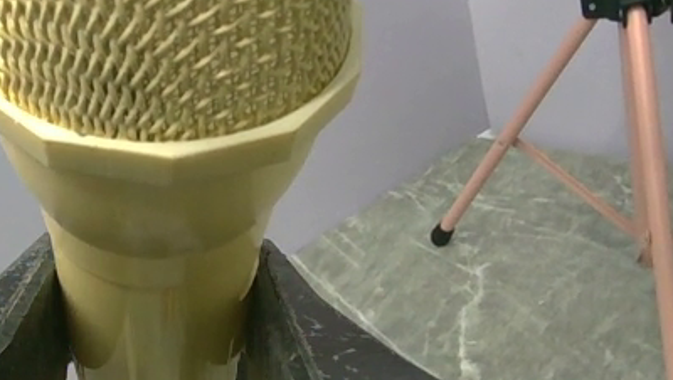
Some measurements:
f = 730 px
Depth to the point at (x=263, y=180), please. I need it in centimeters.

Maybe 9.5 centimeters.

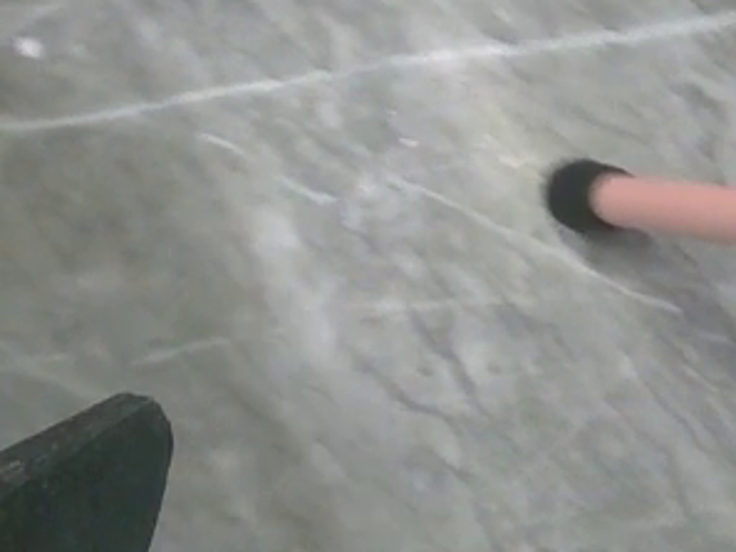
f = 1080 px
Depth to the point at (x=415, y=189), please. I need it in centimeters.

Maybe 31.8 centimeters.

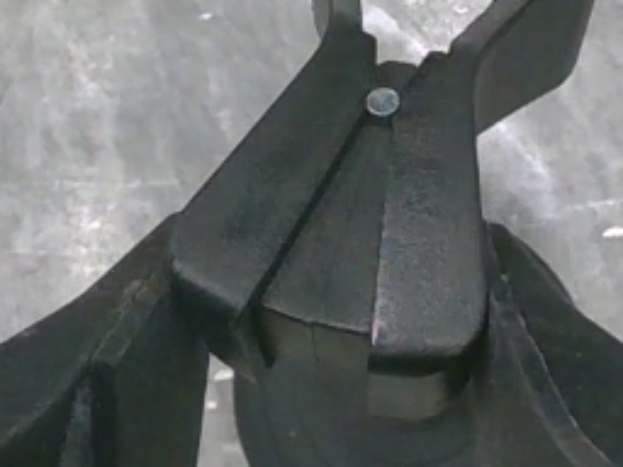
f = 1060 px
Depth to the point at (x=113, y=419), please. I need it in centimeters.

Maybe 9.0 centimeters.

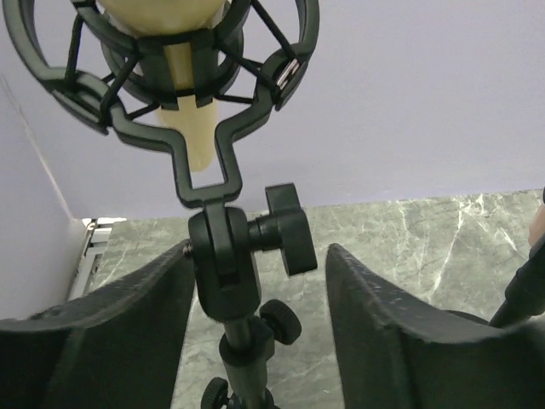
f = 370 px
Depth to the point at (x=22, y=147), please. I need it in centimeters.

Maybe 35.4 centimeters.

